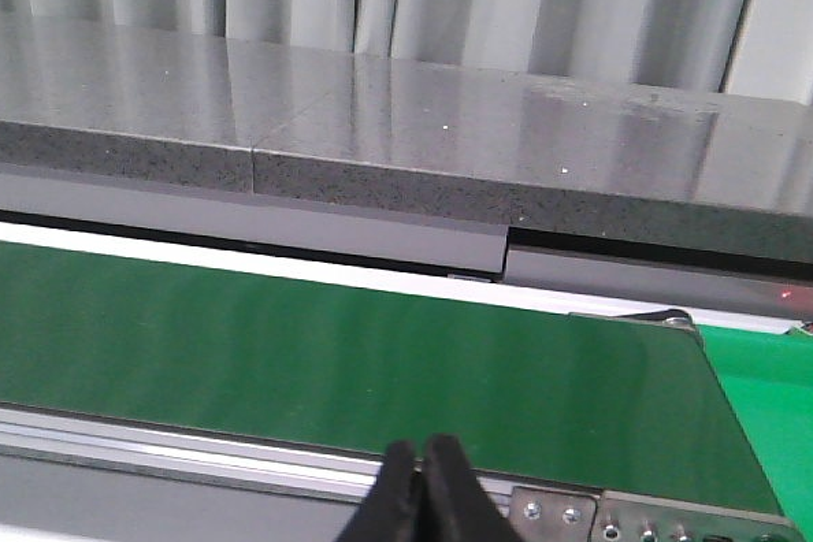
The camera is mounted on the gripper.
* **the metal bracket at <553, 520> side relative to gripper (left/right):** right
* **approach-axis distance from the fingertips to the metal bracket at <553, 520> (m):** 0.13
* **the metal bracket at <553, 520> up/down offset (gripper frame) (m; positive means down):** 0.11
